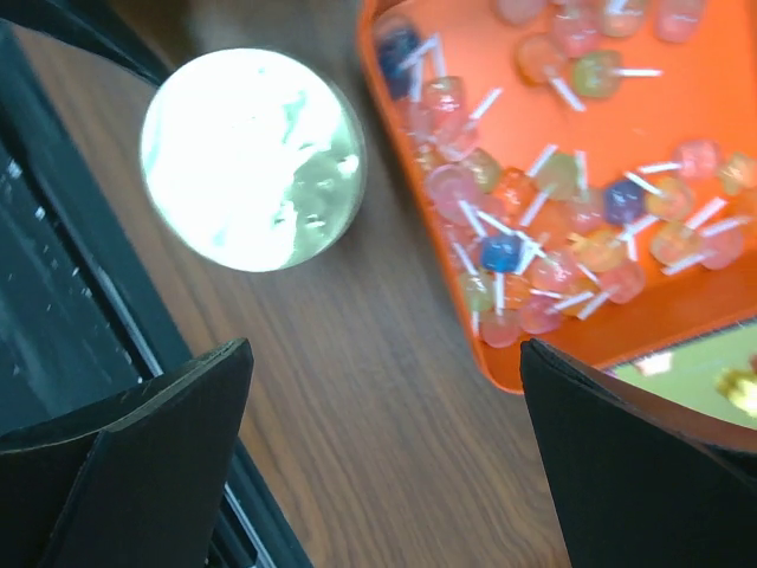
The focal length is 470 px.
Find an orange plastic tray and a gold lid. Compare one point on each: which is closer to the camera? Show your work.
Orange plastic tray: at (703, 97), depth ≈ 22.7 cm
Gold lid: at (253, 147), depth ≈ 17.3 cm
Compare the depths: 17.3 < 22.7
Closer: gold lid
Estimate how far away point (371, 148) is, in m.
0.24
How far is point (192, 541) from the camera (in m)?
0.10
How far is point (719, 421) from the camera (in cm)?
8.2
